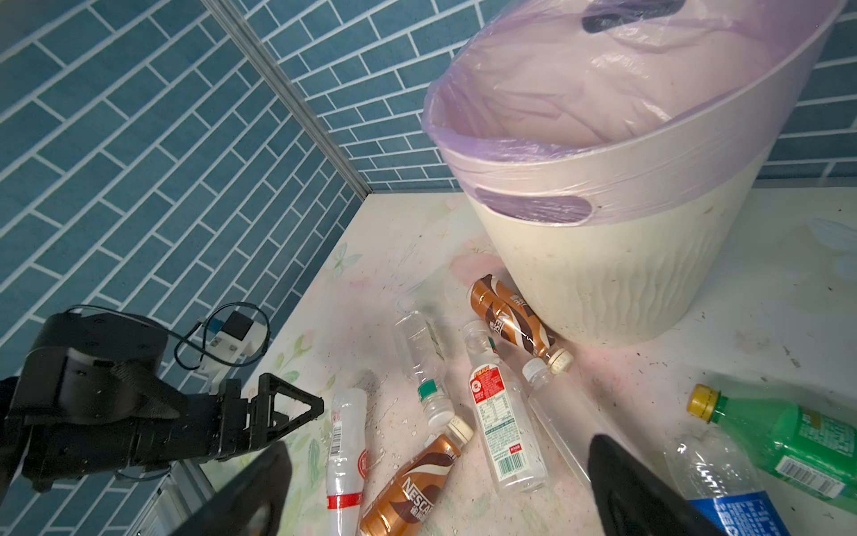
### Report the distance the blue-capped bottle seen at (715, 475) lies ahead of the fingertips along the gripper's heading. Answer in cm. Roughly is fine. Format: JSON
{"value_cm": 10}

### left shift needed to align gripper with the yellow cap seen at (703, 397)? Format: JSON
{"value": false}

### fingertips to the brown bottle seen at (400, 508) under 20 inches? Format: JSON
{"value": true}

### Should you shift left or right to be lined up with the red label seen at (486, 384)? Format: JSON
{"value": "right"}

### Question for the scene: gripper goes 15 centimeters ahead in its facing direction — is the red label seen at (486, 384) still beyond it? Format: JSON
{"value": true}

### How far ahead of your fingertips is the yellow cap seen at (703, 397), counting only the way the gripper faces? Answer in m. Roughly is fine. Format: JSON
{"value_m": 0.15}

